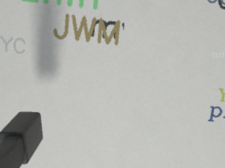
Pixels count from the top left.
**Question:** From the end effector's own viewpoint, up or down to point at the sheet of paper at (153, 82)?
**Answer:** up

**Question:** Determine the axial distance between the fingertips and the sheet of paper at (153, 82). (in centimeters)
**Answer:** 2.2 cm

